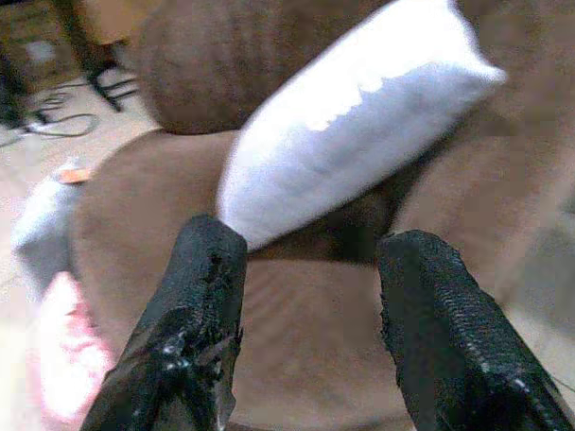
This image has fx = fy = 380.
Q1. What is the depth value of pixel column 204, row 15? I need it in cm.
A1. 77.2 centimeters

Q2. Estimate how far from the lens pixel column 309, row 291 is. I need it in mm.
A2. 534 millimeters

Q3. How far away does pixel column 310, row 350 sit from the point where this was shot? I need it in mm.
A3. 478 millimeters

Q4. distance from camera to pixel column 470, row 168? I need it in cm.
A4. 38.3 centimeters

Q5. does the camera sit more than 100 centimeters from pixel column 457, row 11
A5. No

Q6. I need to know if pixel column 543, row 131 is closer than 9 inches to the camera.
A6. No

